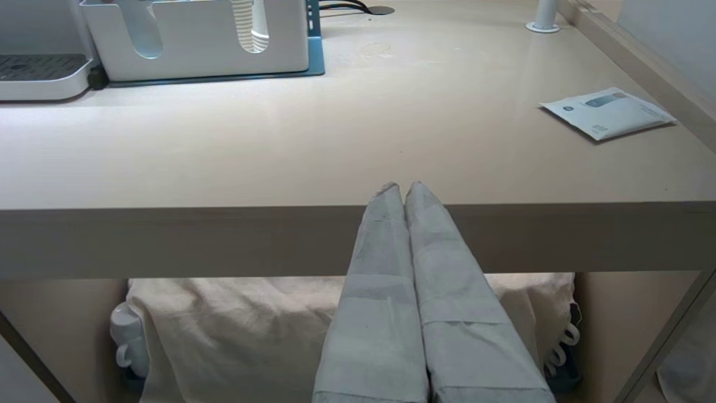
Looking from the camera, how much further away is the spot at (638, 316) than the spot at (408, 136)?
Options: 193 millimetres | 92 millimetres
92 millimetres
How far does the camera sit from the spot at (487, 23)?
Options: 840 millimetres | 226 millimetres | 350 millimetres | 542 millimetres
840 millimetres
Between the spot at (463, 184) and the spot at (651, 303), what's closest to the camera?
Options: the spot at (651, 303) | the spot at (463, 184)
the spot at (463, 184)
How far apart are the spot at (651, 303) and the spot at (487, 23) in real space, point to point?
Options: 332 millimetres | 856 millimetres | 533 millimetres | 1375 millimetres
533 millimetres
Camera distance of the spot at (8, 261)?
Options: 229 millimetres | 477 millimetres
477 millimetres
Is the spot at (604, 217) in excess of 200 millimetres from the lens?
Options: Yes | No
Yes
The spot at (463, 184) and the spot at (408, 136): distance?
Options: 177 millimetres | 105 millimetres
105 millimetres
